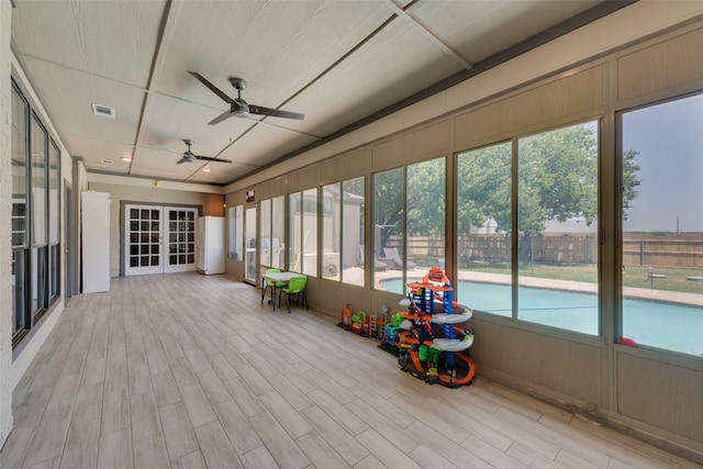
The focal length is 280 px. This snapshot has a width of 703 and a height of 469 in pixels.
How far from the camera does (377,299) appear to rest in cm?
391

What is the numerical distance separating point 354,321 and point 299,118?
279cm

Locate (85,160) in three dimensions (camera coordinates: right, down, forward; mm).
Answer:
(-6124, -1692, 6434)

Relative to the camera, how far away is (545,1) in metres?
2.02

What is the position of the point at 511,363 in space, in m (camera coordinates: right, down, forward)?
(1.47, 1.18, 2.57)

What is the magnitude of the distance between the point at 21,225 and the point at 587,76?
17.1ft

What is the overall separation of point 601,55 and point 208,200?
10.1 metres

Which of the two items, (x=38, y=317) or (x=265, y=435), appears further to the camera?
(x=38, y=317)

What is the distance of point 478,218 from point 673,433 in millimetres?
1979

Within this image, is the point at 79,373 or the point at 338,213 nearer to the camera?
the point at 79,373

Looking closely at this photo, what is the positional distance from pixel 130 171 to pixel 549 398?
9.86 m

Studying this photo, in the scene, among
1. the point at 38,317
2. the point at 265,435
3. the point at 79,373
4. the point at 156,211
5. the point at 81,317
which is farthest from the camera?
the point at 156,211

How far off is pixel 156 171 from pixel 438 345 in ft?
27.7

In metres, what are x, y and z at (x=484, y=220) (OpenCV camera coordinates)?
(1.36, -0.15, 2.85)

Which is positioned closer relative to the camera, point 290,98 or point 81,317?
point 290,98

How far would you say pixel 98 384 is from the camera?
2537 millimetres

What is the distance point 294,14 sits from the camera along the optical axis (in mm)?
2141

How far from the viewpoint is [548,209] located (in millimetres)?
2457

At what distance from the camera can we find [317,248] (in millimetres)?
5102

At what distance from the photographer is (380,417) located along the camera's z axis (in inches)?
83.4

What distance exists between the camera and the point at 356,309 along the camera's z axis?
166 inches

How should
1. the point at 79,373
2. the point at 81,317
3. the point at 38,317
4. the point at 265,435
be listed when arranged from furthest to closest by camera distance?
the point at 81,317, the point at 38,317, the point at 79,373, the point at 265,435

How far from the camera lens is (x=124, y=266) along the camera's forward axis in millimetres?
8398
